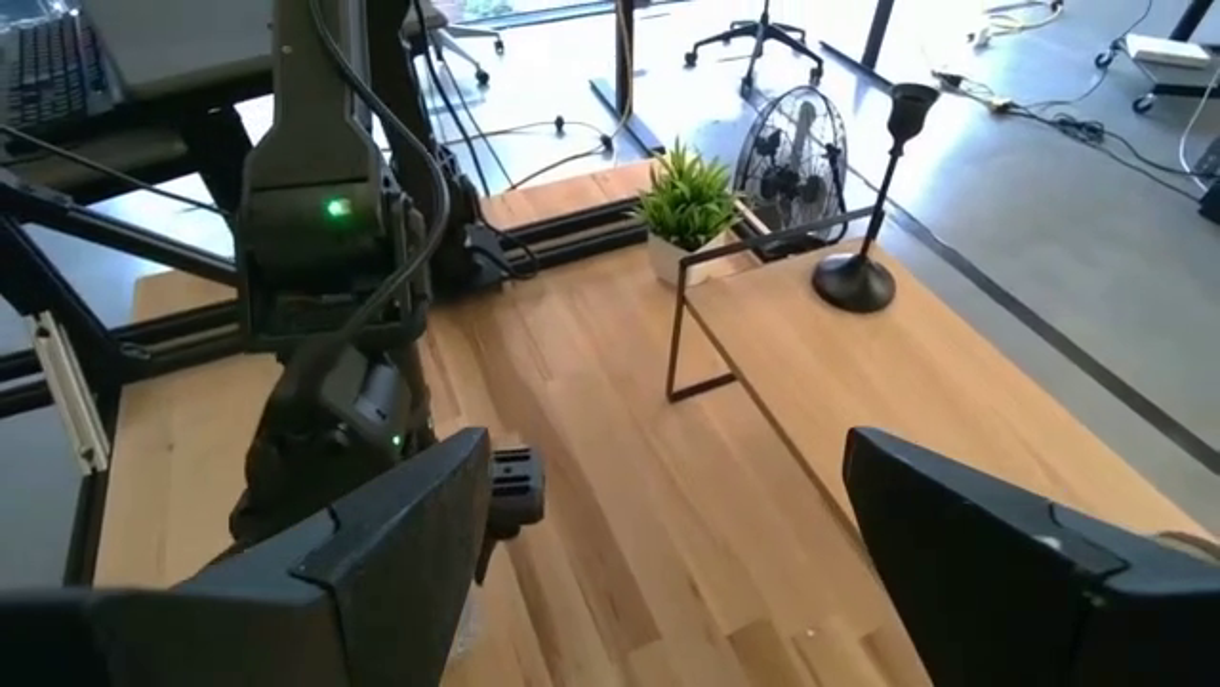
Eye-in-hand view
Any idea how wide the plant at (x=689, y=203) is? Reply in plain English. A grasp on the plant at (x=689, y=203) requires a jaw opening of about 102 mm.
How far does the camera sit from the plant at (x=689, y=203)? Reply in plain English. The plant at (x=689, y=203) sits 658 mm from the camera.
